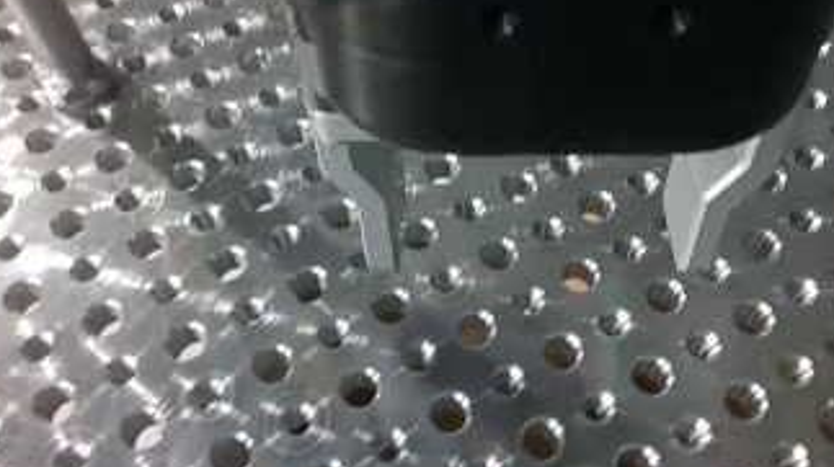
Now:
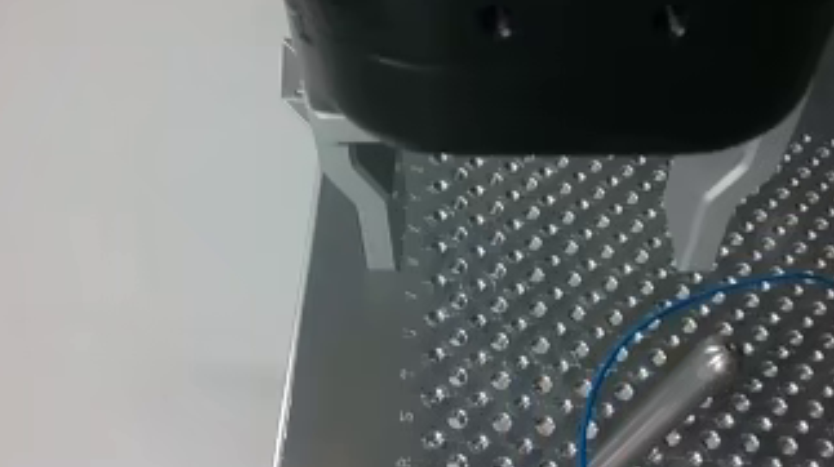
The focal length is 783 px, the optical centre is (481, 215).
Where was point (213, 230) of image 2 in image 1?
out of view
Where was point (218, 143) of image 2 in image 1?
out of view
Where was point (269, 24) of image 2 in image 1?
out of view
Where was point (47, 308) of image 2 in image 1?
out of view
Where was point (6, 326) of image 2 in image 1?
out of view
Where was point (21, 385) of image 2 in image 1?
out of view
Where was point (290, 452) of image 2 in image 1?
out of view
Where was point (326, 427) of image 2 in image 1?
out of view
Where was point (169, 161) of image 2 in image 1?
out of view
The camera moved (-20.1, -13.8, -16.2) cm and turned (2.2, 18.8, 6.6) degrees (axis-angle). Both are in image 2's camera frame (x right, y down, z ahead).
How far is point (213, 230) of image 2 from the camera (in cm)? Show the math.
Match in image 1: out of view, so can't triangulate
Depth by eye ≈ 41.4 cm
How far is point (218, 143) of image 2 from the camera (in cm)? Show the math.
Match in image 1: out of view, so can't triangulate
Depth by eye ≈ 45.0 cm
